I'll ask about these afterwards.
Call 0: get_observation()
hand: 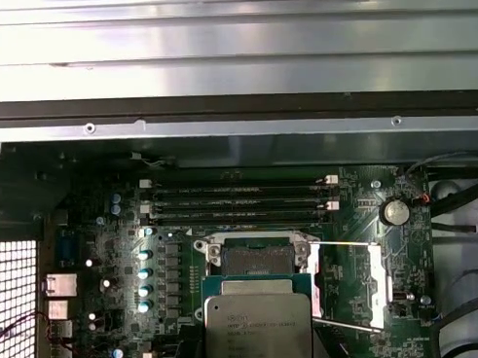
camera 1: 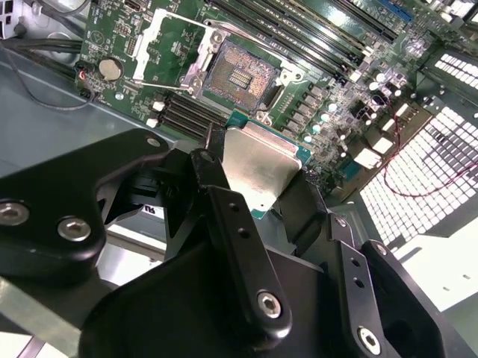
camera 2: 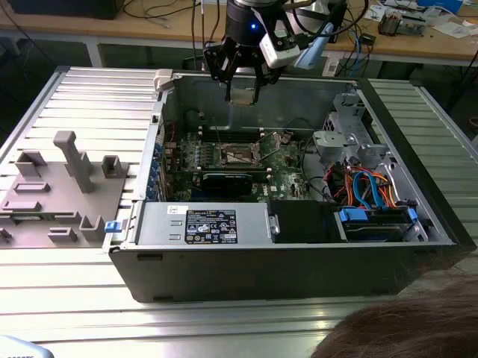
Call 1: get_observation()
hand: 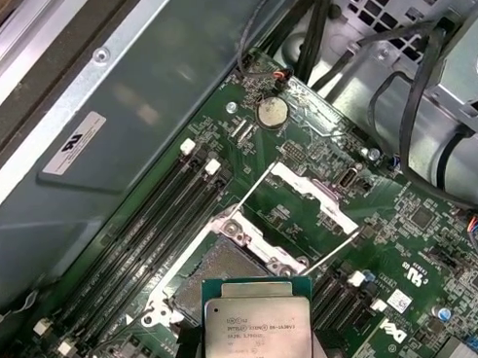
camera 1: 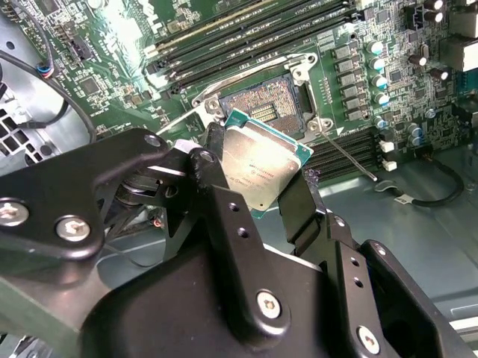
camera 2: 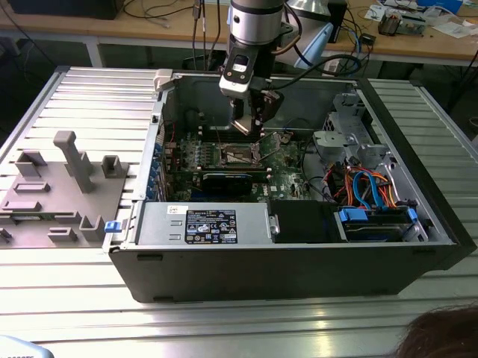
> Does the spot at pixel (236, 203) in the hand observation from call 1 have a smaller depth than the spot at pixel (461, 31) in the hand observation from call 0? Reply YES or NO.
YES
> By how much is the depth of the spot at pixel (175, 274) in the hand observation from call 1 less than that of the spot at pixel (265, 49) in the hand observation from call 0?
10.6 centimetres
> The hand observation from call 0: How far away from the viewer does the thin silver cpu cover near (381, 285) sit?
approx. 26.2 centimetres
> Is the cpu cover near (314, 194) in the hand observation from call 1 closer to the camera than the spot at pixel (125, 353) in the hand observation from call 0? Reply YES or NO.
YES
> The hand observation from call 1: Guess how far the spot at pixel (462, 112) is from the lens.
approx. 18.7 centimetres
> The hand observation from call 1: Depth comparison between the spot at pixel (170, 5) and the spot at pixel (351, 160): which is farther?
the spot at pixel (351, 160)
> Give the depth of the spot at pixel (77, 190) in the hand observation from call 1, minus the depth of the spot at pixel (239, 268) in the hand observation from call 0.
-12.5 centimetres
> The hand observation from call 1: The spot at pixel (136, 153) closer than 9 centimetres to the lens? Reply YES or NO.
NO
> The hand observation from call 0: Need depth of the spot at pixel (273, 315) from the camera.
approx. 15.2 centimetres
